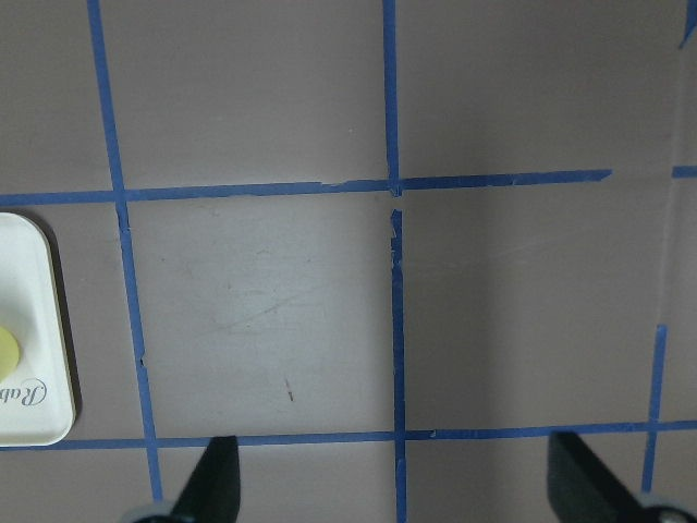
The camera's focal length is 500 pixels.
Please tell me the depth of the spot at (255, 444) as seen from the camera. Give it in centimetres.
49.3 centimetres, roughly.
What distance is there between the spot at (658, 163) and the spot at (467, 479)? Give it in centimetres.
Roughly 34.0 centimetres in a straight line.
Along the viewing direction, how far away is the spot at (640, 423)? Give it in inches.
The spot at (640, 423) sits about 19.0 inches away.
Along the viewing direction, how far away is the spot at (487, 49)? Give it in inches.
It's 16.3 inches away.
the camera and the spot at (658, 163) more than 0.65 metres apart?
no
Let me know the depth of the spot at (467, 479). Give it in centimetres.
It's about 49.8 centimetres away.
